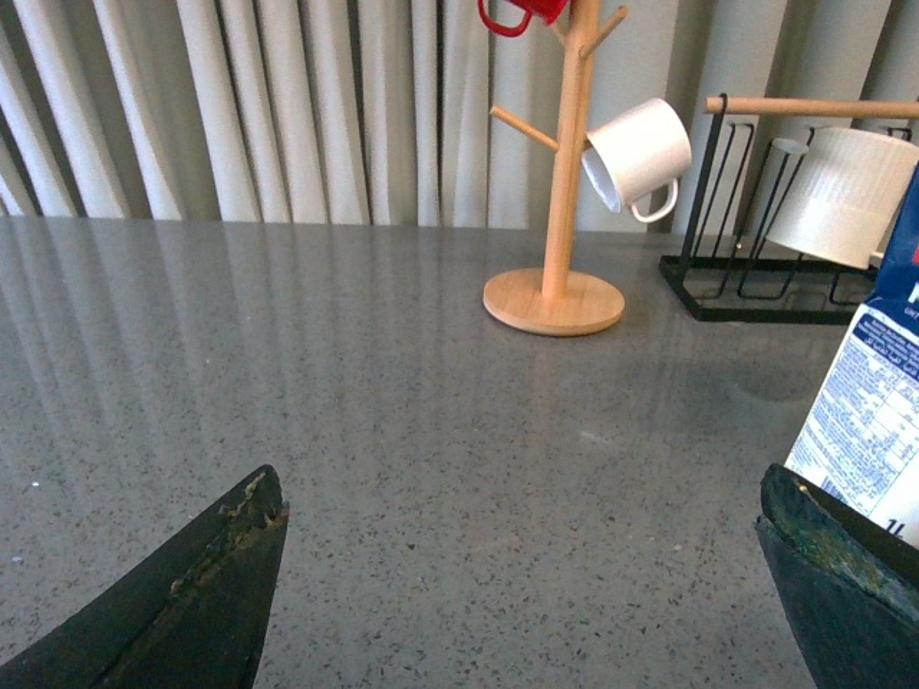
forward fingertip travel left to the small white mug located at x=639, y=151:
38.0 centimeters
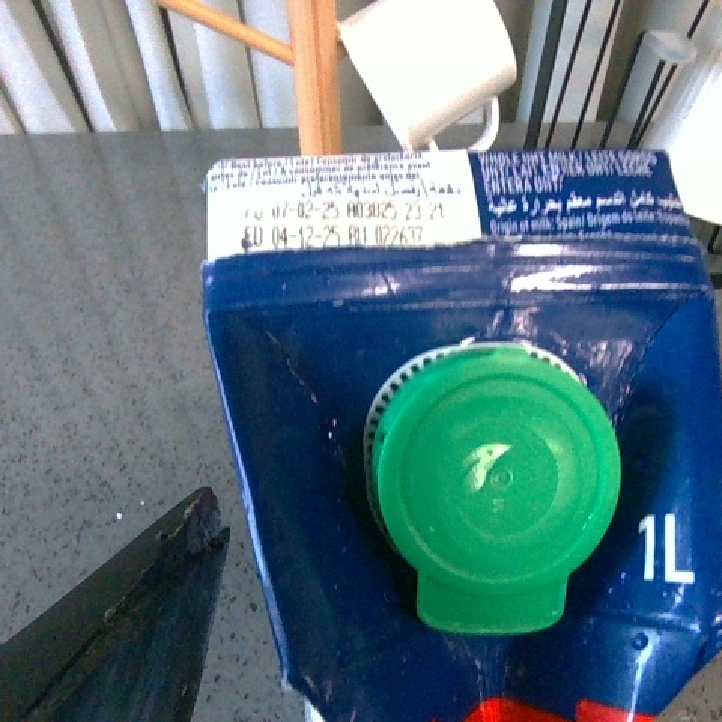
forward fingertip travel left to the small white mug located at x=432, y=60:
23.2 centimeters
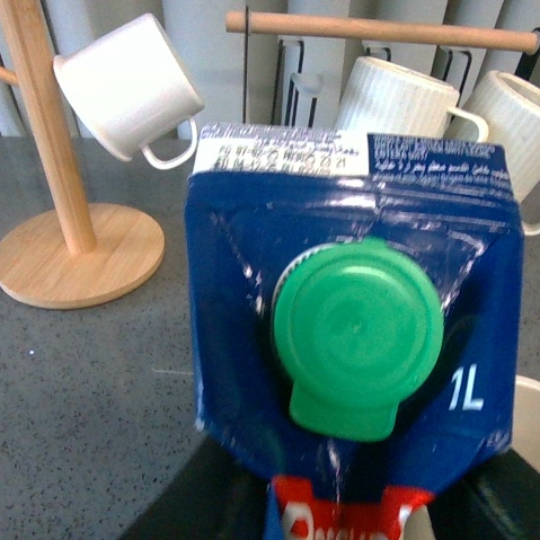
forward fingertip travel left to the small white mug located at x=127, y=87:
21.3 centimeters
